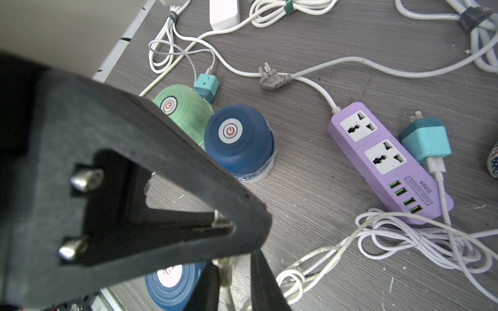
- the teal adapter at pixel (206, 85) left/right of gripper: left
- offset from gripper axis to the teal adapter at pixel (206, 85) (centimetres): left: 7, up: 5
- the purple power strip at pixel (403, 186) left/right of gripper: right
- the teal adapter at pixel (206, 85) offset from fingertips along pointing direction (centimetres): 30
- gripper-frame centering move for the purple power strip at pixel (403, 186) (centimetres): right: 19, down: 3
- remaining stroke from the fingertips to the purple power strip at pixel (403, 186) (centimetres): 11
